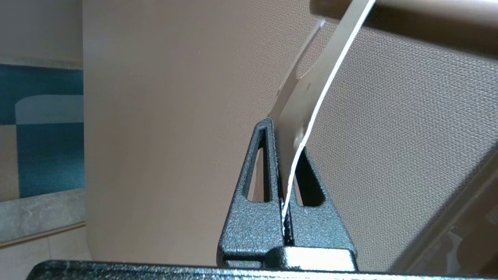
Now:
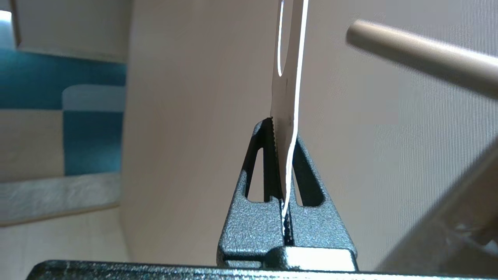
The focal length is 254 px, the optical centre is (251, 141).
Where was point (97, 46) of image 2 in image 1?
[54, 53]
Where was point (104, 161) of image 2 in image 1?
[67, 177]
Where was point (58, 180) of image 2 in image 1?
[12, 203]
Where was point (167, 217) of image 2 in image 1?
[134, 236]
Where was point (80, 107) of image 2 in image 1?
[37, 120]
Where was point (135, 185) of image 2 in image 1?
[100, 202]
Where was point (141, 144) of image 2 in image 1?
[101, 157]
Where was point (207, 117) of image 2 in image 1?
[166, 123]
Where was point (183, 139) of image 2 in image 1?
[144, 148]
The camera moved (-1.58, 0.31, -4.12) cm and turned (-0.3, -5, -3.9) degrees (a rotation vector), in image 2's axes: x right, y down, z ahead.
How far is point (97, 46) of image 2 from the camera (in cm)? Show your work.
Match in image 1: (54, 53)
Lens distortion: small
Without the rotation = (54, 53) rotated by (0.3, 5, 3.9) degrees = (93, 45)
Parallax in x = 93 - 97 = -4 px, too small to triangulate
Estimated depth ≈ 242.0 cm
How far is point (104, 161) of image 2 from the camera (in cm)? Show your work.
Match in image 1: (67, 177)
Lens distortion: small
Without the rotation = (67, 177) rotated by (0.3, 5, 3.9) degrees = (97, 163)
Parallax in x = 97 - 104 = -7 px, too small to triangulate
Estimated depth ≈ 134.2 cm
